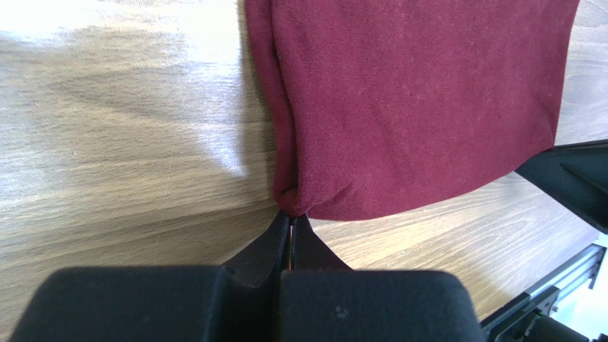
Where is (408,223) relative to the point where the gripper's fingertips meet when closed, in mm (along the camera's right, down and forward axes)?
(77, 15, 67)

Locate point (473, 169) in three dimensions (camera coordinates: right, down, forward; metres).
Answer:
(0.122, -0.004, 0.223)

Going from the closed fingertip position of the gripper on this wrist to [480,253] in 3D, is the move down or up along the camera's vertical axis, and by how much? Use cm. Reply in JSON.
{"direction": "down", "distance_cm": 5.7}

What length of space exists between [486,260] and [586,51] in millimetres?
229

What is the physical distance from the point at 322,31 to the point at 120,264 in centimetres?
12.4

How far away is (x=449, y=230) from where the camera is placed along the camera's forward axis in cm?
25.1

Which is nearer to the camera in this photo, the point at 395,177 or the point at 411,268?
the point at 395,177

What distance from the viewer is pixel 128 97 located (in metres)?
0.10

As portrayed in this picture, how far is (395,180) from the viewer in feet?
0.59

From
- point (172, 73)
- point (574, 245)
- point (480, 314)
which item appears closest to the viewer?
point (172, 73)

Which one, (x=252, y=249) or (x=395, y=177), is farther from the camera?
(x=395, y=177)

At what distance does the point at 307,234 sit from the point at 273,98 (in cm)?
6.0

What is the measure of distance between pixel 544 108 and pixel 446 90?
0.13 meters

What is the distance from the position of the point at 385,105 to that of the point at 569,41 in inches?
8.28

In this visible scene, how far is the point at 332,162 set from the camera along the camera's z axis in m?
0.15

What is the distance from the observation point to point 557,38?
0.24 meters

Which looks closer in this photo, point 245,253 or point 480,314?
point 245,253

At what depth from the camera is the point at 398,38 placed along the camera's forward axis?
0.15 meters

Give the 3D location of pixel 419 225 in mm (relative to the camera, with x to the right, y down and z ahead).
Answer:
(83, 37, 224)

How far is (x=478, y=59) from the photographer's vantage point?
19.5cm

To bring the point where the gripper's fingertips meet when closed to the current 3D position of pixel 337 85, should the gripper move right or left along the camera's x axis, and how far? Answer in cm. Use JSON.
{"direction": "right", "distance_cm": 2.0}

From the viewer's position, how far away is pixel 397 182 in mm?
182

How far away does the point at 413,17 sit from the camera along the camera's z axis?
0.16 m

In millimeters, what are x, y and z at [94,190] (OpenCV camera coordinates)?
(-73, 5, 106)

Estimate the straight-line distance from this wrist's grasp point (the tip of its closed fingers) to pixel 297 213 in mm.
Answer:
18

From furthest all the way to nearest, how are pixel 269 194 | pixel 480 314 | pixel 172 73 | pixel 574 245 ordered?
pixel 574 245
pixel 480 314
pixel 269 194
pixel 172 73

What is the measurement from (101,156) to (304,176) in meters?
0.08
